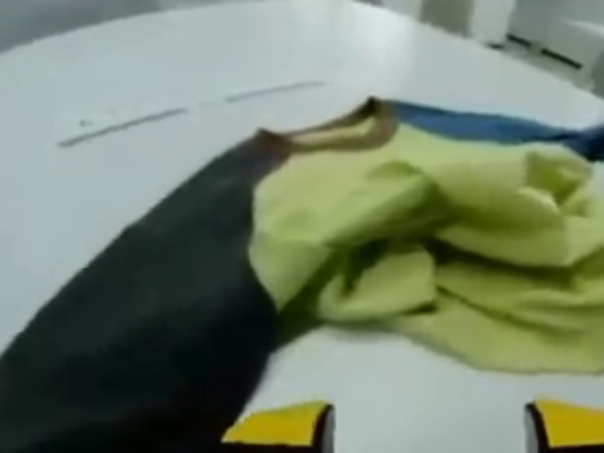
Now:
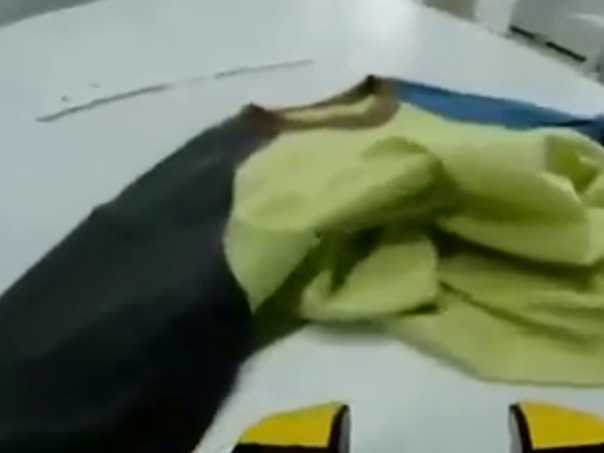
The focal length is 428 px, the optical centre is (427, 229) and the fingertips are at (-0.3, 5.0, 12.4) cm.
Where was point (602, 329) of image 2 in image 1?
[585, 323]
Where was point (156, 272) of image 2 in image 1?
[187, 283]
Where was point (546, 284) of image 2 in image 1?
[531, 285]
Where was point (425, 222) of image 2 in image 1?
[423, 234]
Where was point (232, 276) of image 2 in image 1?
[258, 282]
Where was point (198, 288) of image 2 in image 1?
[221, 301]
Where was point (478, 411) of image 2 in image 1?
[475, 398]
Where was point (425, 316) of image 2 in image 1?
[426, 316]
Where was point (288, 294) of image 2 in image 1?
[307, 297]
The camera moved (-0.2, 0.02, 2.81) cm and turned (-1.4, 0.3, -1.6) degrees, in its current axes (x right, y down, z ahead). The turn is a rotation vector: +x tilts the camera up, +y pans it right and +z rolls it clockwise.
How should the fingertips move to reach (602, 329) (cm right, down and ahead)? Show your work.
Match in image 1: (585, 323)
Lens distortion: too large to triangulate
Depth ≈ 18.5 cm
Right of the camera ≈ 8.2 cm
Down from the camera ≈ 4.7 cm
From the fingertips = (right, down, depth) - fingertips = (8.2, 4.7, 18.5) - (-0.3, 5.0, 12.4) = (8.5, -0.3, 6.1) cm
Between the fingers? no
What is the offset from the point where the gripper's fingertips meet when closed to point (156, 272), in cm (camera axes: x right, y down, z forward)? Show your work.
Match in image 1: (187, 283)
Lens distortion: too large to triangulate
Depth ≈ 16.0 cm
Right of the camera ≈ -11.9 cm
Down from the camera ≈ 1.9 cm
From the fingertips = (right, down, depth) - fingertips = (-11.9, 1.9, 16.0) - (-0.3, 5.0, 12.4) = (-11.6, -3.1, 3.6) cm
Between the fingers? no
